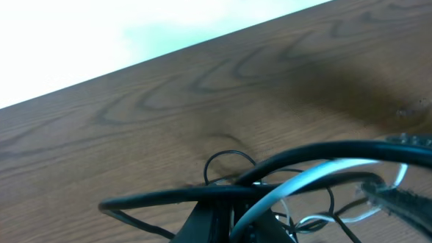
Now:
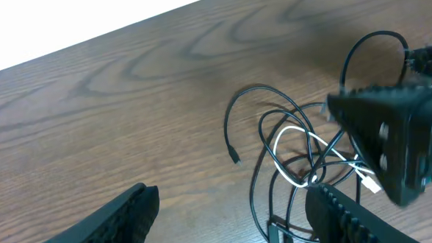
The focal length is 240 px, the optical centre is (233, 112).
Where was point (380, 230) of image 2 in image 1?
on the gripper
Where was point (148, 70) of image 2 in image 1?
[159, 101]
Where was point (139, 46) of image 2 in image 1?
[152, 80]
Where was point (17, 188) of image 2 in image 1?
[33, 210]
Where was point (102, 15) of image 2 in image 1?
[121, 53]
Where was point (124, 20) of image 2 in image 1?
[140, 57]
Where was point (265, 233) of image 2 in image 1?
out of view
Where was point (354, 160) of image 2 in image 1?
hidden
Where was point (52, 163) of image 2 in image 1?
[68, 186]
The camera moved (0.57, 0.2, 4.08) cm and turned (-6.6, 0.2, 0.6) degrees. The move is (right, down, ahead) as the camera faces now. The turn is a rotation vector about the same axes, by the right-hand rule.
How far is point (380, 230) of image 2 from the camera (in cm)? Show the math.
In image 1: it moves with the camera, so can't triangulate
Estimated depth: about 6.1 cm
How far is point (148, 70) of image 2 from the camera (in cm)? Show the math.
In image 1: (159, 101)
Lens distortion: small
Without the rotation = (159, 101) rotated by (6.6, -0.2, -0.6) degrees = (157, 74)
Shift in x = 157 - 148 = 9 px, too small to triangulate
Estimated depth: about 43.5 cm
